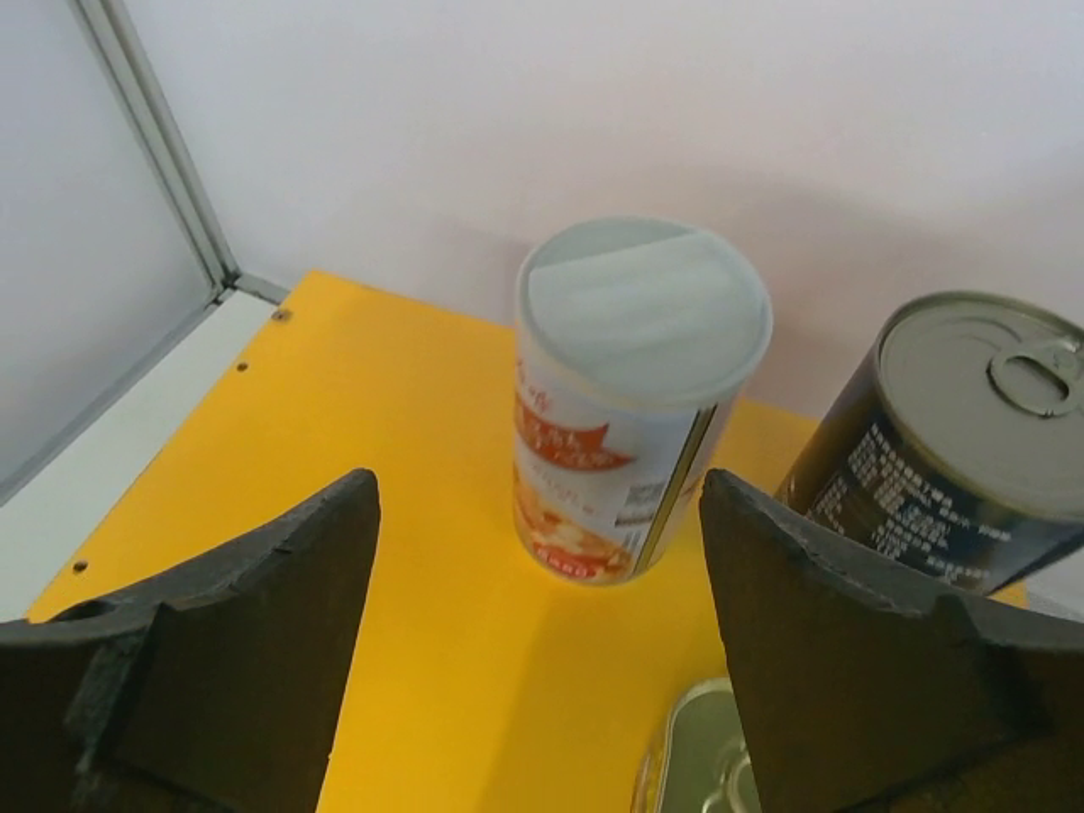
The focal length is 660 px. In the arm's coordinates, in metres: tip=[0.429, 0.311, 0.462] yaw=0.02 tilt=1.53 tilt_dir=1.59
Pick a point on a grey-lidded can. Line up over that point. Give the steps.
Grey-lidded can: at (942, 461)
Going straight down, the gripper lands at: (525, 634)
Error right in the picture ≈ 0.100 m
Error up in the picture ≈ 0.010 m
Picture right, in the arm's axes = (cos(yaw), sin(yaw)) = (cos(0.02), sin(0.02)) = (1.000, 0.020)
Picture up, in the arm's axes = (-sin(yaw), cos(yaw)) = (-0.020, 1.000)
Move = error right × picture right + error up × picture up = 0.100 × (1.000, 0.020) + 0.010 × (-0.020, 1.000) = (0.100, 0.012) m
Goal = tip + move = (0.429, 0.311) + (0.100, 0.012) = (0.529, 0.323) m
Length of the move = √(0.100² + 0.012²) = 0.101 m
Lined up already (within 0.02 m)? 0.101 ≥ 0.02, so no
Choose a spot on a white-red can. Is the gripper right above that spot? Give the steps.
White-red can: at (641, 312)
Going straight down, the gripper lands at: (525, 634)
Error right in the picture ≈ 0.025 m
Error up in the picture ≈ 0.042 m
Picture right, in the arm's axes = (cos(yaw), sin(yaw)) = (cos(0.02), sin(0.02)) = (1.000, 0.020)
Picture up, in the arm's axes = (-sin(yaw), cos(yaw)) = (-0.020, 1.000)
Move = error right × picture right + error up × picture up = 0.025 × (1.000, 0.020) + 0.042 × (-0.020, 1.000) = (0.024, 0.043) m
Goal = tip + move = (0.429, 0.311) + (0.024, 0.043) = (0.453, 0.354) m
Length of the move = √(0.024² + 0.043²) = 0.049 m
Lined up (within 0.02 m)? 0.049 ≥ 0.02, so no
